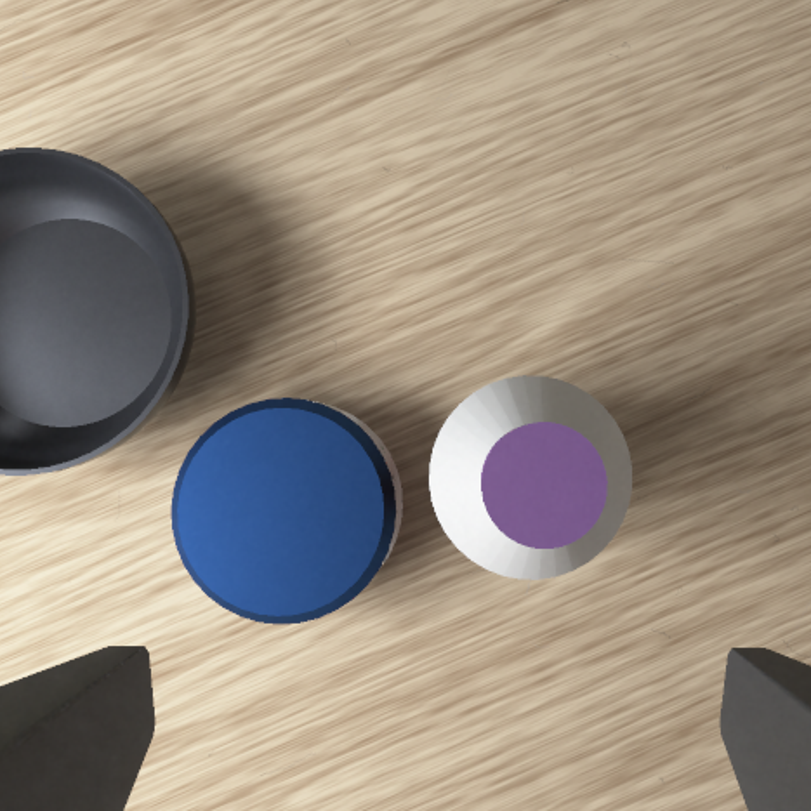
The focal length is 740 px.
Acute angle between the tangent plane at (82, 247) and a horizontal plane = 0 degrees
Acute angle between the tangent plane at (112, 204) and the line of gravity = 42 degrees
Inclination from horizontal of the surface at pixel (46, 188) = 51 degrees
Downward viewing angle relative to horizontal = 84 degrees
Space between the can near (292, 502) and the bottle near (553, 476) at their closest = 17 mm
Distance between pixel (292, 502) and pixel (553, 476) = 133 mm
